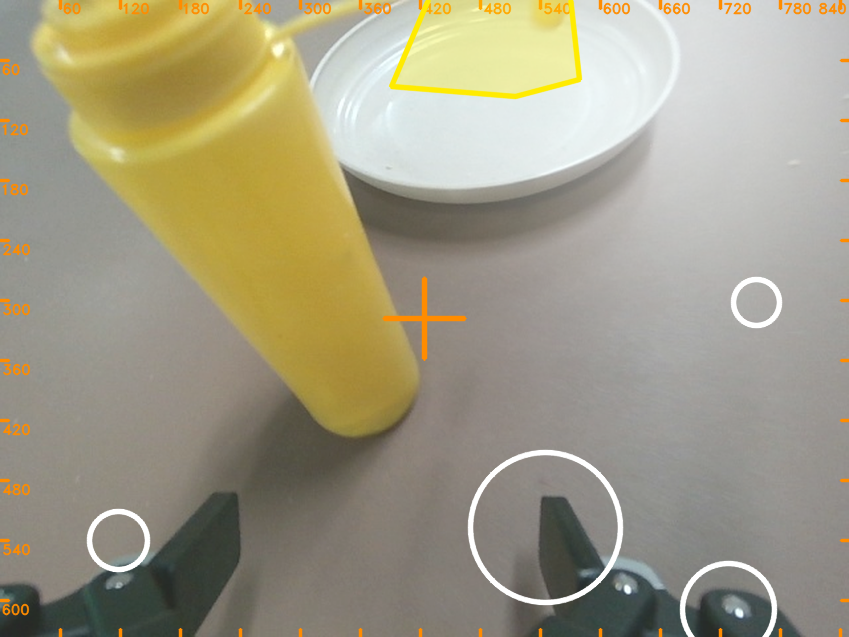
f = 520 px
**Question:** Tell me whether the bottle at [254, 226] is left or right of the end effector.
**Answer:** Left

